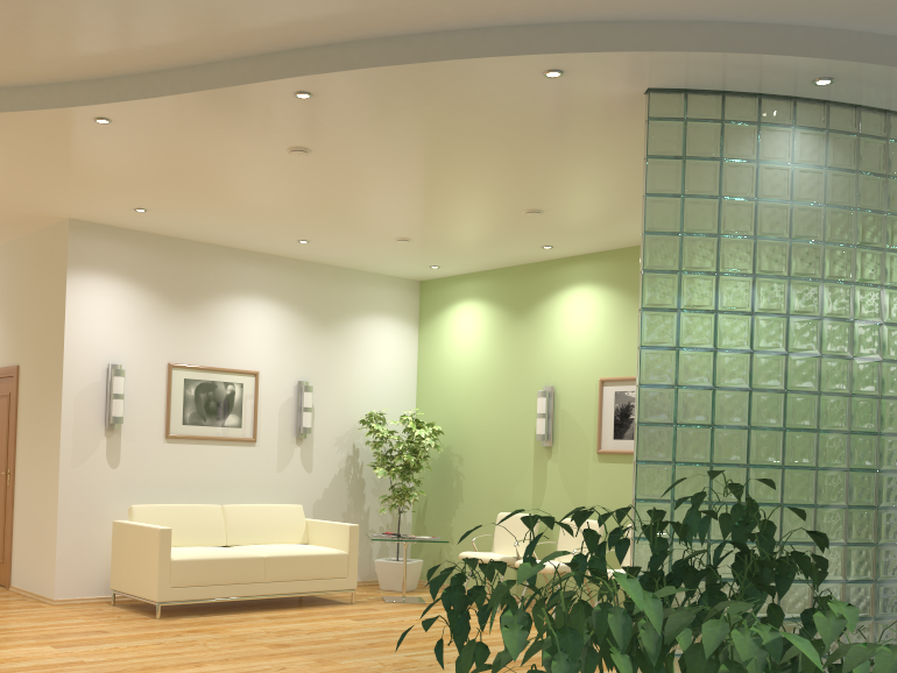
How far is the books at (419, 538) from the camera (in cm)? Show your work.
Opposite edges: (400, 539), (445, 539)
Real span ≈ 42.9 cm
Apparent span = 445 − 400 = 45 px
Focal length ≈ 1030 px
Distance = focal length × real span / apparent span = 1030 × 42.9 / 45 = 981.9 cm
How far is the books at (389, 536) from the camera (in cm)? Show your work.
Opposite edges: (370, 535), (408, 536)
Real span ≈ 36.9 cm
Apparent span = √((408 − 370)² + (536 − 535)²) = 38 px
Distance = focal length × real span / apparent span = 1030 × 36.9 / 38 = 1000.2 cm
